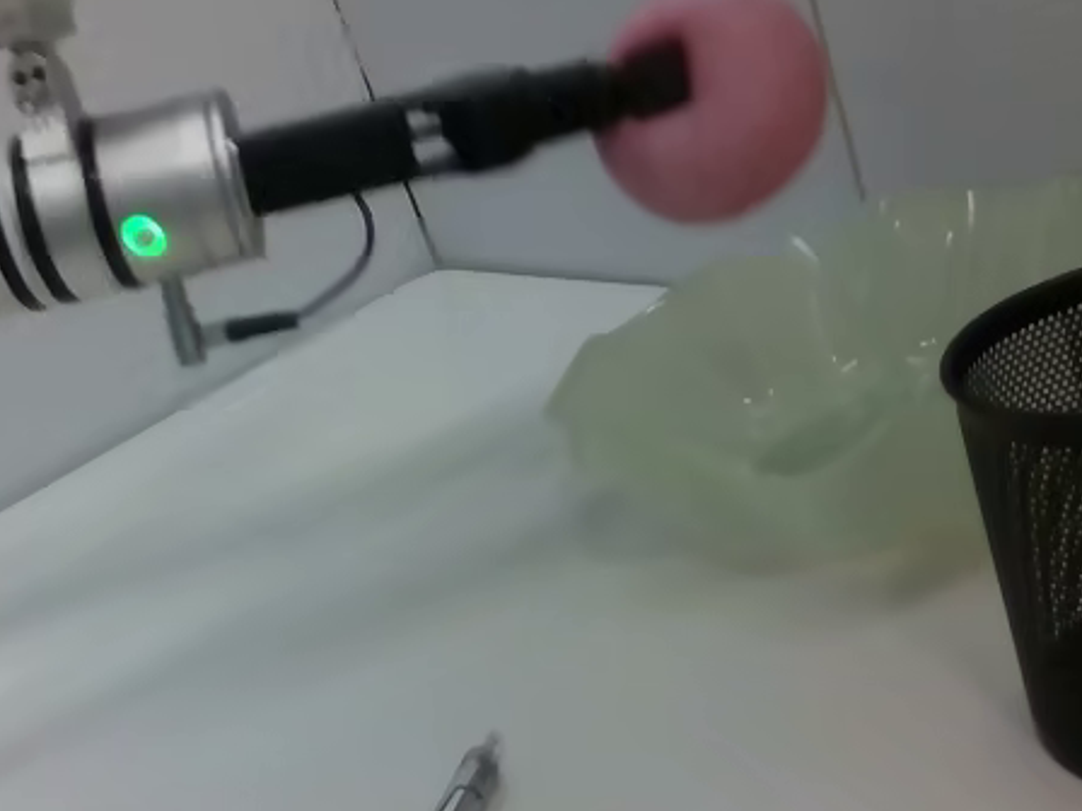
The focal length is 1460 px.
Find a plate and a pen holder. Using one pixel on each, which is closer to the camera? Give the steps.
Plate: pixel (790, 418), depth ~ 57.8 cm
Pen holder: pixel (1056, 529), depth ~ 32.5 cm
Comparison: 32.5 < 57.8
Answer: pen holder
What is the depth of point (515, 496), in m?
0.632
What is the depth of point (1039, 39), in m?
0.517
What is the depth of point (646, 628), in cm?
49.9
